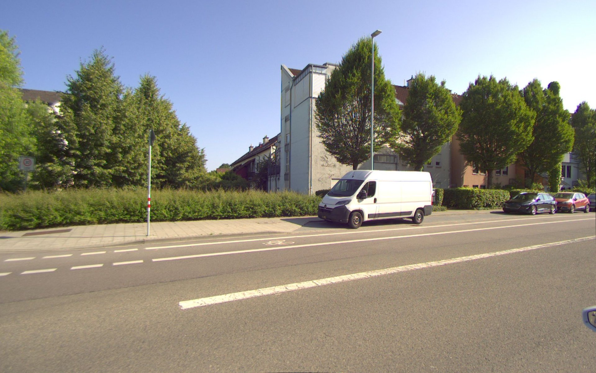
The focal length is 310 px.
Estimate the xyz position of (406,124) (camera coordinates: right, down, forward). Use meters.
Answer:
(7.32, -4.29, 21.15)

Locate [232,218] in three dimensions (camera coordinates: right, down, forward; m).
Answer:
(-3.10, 1.29, 13.93)

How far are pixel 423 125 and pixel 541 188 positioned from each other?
1758cm

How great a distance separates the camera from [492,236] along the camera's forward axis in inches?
378

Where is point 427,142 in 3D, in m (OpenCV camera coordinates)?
(8.60, -3.01, 20.68)

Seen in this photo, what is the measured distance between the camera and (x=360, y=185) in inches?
520

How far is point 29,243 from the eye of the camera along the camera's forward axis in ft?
28.0

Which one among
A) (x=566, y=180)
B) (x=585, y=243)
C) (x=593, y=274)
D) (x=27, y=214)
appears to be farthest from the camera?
(x=566, y=180)

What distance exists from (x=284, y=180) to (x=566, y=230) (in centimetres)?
2216

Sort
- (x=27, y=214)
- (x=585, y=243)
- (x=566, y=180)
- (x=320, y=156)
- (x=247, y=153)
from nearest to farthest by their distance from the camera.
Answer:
(x=585, y=243) → (x=27, y=214) → (x=320, y=156) → (x=566, y=180) → (x=247, y=153)

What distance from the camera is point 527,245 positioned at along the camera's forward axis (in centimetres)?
800

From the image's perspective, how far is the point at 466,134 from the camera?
2593 cm

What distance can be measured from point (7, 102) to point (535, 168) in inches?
1807

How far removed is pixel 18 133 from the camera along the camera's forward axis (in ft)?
81.8

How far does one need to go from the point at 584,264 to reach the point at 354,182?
954 centimetres

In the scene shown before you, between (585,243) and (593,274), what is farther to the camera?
(585,243)

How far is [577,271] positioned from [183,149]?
26256mm

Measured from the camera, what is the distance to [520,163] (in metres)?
29.6

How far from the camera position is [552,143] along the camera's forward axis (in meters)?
27.2

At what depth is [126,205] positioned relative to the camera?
1230cm

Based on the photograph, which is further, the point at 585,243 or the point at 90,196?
the point at 90,196

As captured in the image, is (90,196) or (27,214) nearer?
(27,214)

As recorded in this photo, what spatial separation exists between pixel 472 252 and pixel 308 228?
6094mm
